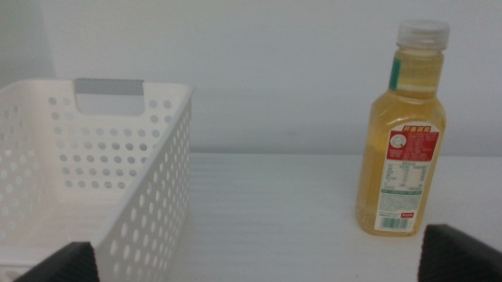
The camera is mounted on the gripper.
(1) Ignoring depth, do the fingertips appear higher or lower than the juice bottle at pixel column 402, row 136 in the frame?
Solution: lower
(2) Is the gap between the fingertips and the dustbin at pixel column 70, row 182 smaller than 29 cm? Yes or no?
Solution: no
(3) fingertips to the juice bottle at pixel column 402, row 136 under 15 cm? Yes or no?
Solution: no
